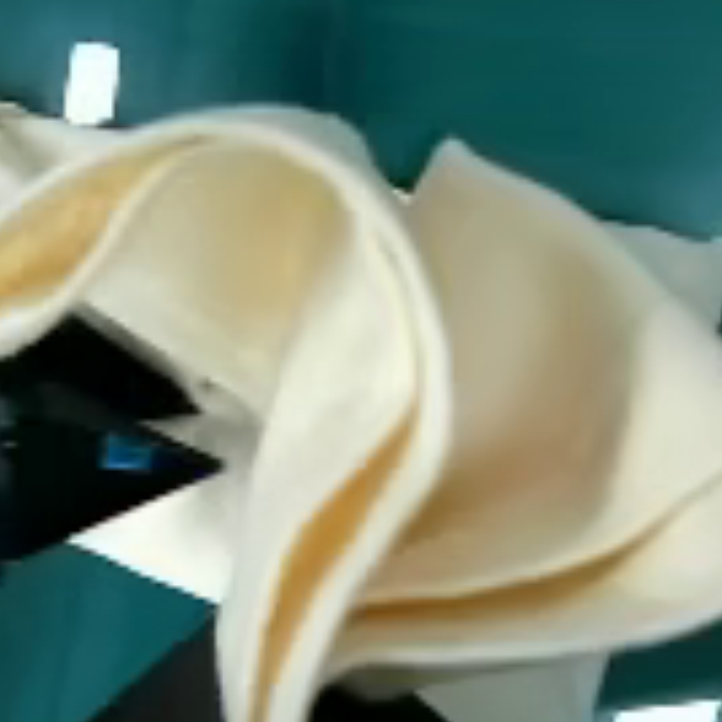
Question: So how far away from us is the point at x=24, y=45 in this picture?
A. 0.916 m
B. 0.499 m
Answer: B

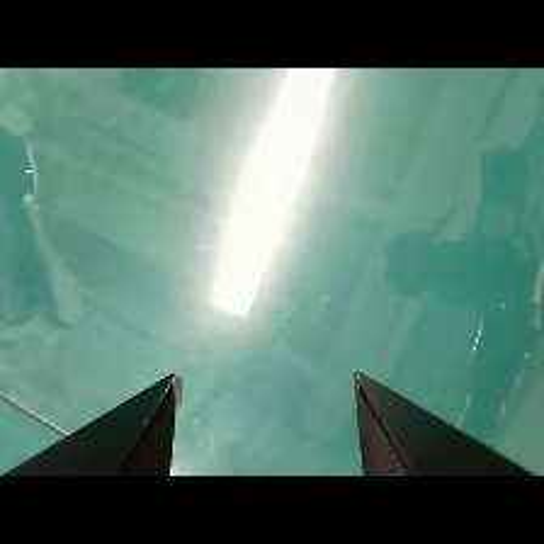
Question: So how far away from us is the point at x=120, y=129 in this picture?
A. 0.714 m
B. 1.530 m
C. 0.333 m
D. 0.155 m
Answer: C

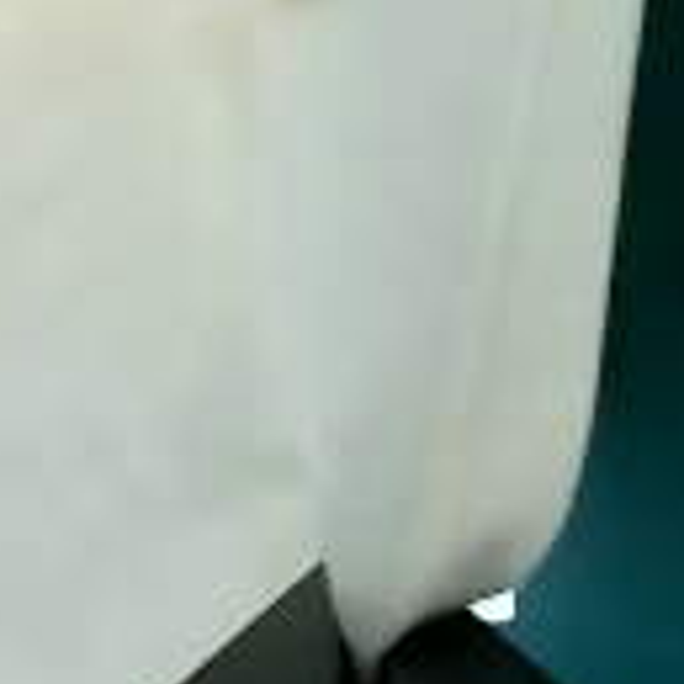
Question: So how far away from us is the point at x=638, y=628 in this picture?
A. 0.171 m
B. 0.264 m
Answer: B

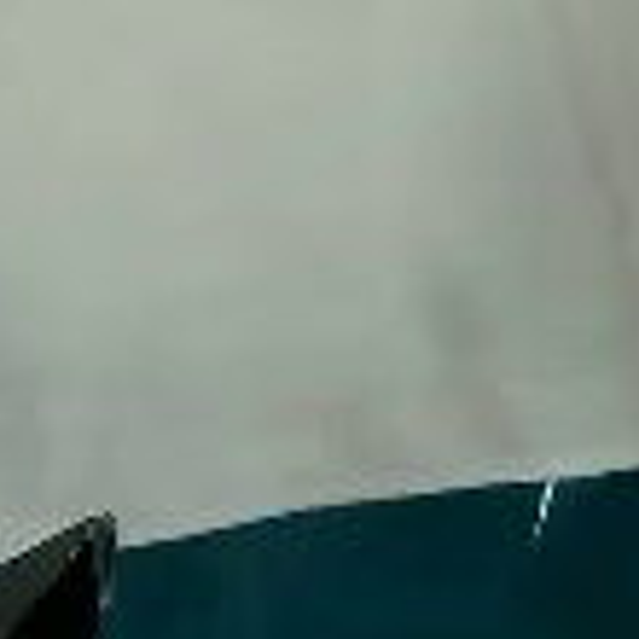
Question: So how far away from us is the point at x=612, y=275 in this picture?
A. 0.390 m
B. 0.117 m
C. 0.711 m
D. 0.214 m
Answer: D

